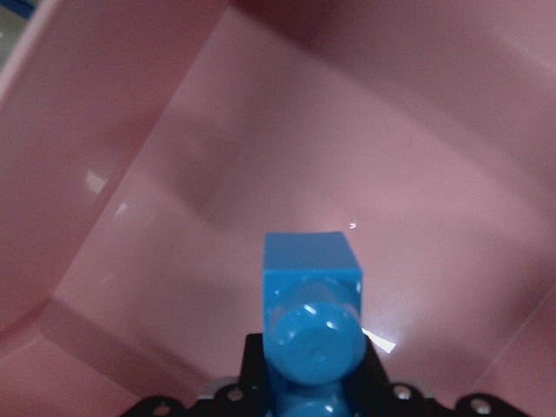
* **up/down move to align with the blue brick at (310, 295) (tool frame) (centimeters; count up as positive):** +3.3
